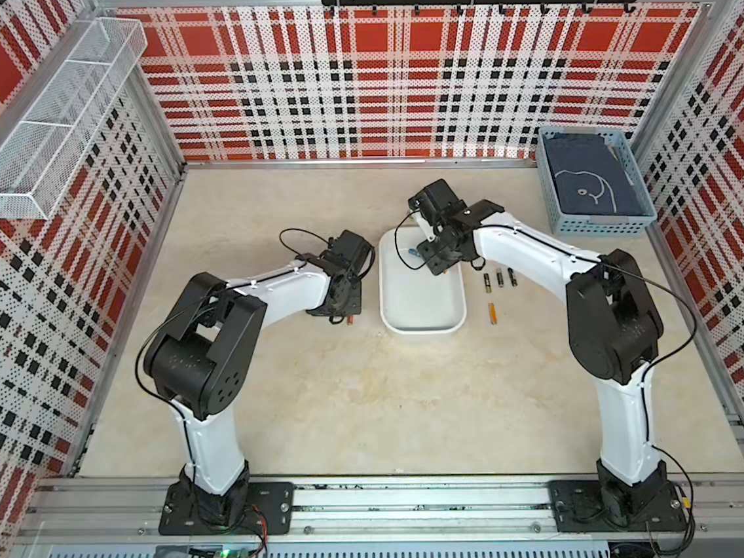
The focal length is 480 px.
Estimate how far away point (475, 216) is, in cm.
71.2
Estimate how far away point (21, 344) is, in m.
0.74
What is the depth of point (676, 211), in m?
1.10
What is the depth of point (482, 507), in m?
0.76
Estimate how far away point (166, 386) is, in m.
0.50
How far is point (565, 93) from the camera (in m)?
1.14
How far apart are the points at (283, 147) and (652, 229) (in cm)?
94.6
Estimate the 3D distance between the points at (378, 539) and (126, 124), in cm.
95.4
